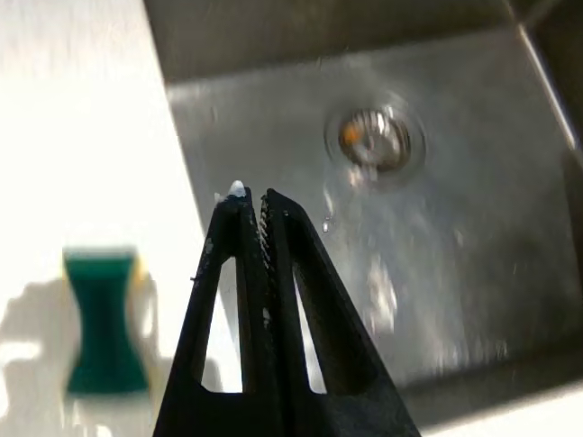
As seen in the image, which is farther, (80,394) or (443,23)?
(443,23)

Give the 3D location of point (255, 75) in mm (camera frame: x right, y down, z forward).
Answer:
(-43, -162, 671)

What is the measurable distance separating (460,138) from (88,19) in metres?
0.46

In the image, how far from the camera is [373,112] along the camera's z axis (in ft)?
2.27

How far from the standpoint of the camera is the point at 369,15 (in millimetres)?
662

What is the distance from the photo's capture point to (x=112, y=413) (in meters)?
0.30

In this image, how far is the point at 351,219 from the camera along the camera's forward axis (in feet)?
2.10

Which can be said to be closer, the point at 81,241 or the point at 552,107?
the point at 81,241

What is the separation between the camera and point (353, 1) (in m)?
0.63

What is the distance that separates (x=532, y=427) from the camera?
394mm

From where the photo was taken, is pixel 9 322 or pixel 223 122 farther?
pixel 223 122

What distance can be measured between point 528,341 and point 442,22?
14.49 inches

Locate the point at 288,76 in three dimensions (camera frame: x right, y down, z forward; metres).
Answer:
(-0.006, -0.162, 0.681)

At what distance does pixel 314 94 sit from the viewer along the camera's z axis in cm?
68.0

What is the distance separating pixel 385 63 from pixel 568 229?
27.6 cm

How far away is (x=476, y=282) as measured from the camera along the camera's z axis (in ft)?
2.12

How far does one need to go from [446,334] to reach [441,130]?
0.23 metres

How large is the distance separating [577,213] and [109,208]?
0.56m

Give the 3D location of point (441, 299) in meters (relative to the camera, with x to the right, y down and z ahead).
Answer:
(0.152, 0.084, 0.630)

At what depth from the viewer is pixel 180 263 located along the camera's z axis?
13.53 inches

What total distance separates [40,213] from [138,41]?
13.8cm
